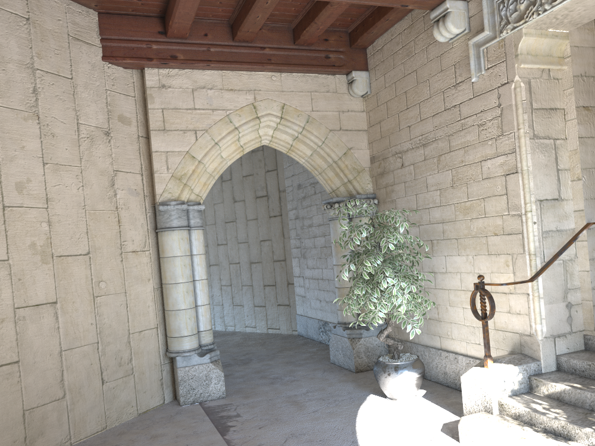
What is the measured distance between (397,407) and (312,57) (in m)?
3.23

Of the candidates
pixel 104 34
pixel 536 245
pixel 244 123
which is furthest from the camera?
pixel 244 123

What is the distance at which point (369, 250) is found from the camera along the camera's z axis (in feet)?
13.7

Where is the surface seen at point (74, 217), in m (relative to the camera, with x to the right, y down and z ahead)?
(-1.67, -0.04, 3.96)

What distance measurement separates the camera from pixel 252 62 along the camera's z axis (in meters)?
4.86

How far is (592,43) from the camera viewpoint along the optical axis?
11.9 feet

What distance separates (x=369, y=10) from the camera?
189 inches

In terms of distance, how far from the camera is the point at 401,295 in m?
3.78

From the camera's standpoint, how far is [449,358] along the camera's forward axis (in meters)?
4.29

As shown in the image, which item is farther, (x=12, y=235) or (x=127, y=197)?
(x=127, y=197)

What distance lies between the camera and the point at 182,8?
4068 mm

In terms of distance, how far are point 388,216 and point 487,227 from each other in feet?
2.35

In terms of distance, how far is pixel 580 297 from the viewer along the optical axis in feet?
11.7

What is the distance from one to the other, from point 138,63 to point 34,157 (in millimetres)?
1286

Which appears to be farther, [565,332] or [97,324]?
[97,324]

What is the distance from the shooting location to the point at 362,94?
5.24 m

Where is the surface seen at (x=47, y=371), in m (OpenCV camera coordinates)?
(-1.73, 1.03, 3.60)

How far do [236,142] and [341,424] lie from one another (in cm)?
273

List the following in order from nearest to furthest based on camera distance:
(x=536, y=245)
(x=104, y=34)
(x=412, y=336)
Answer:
(x=536, y=245) < (x=412, y=336) < (x=104, y=34)

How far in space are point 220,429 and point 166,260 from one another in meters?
1.52

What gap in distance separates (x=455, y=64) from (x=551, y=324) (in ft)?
6.62

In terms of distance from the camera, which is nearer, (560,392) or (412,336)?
(560,392)

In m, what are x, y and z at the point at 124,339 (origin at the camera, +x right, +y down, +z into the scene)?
(-1.41, 0.95, 4.25)
